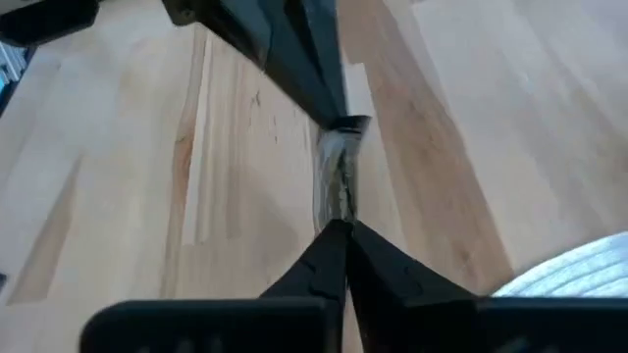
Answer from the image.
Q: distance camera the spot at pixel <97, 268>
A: 0.202 m
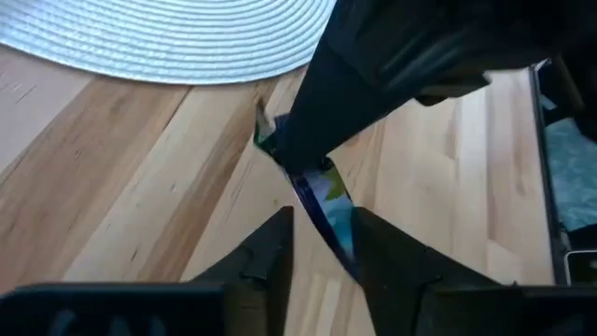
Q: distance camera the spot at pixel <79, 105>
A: 0.152 m
